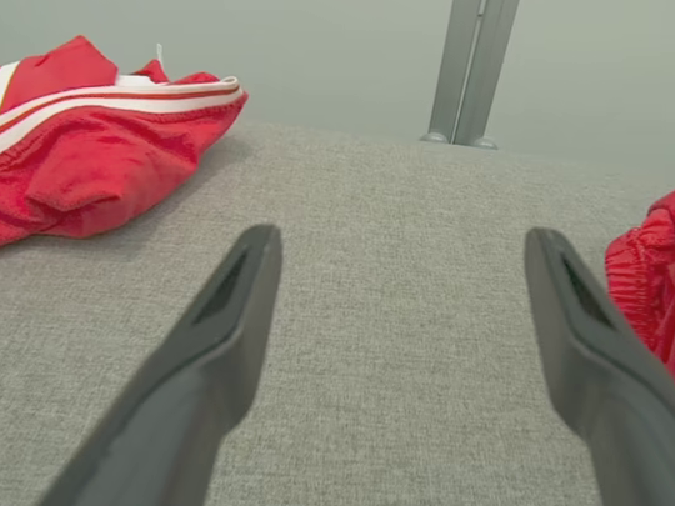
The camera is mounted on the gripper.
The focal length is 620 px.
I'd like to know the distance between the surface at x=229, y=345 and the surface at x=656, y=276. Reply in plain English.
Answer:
~22.2 centimeters
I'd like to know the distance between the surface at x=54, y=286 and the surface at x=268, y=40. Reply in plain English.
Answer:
~51.1 centimeters
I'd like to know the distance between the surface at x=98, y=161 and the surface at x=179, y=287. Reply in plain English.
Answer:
~6.7 centimeters
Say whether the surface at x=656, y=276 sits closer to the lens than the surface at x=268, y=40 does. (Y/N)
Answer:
Y.
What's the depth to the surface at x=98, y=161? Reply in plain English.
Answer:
The camera is 27.9 centimeters from the surface at x=98, y=161.
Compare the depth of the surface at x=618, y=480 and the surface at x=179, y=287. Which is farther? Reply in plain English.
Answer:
The surface at x=179, y=287 is deeper.
